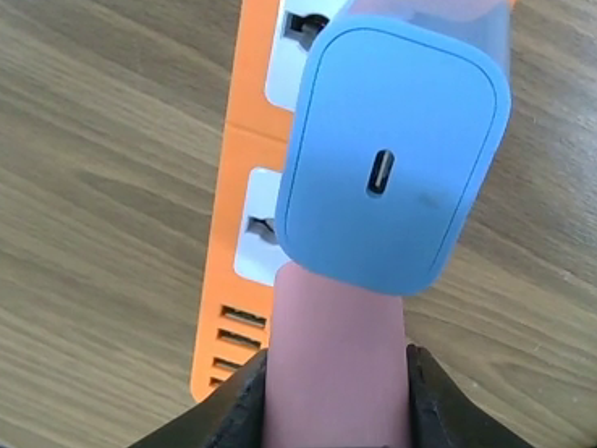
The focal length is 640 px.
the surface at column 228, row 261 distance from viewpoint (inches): 7
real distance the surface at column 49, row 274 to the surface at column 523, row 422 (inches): 7
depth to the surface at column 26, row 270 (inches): 9
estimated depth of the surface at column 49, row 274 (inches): 9
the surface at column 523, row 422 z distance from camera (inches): 8
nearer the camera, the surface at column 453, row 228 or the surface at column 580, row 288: surface at column 453, row 228
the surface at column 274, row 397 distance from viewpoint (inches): 5
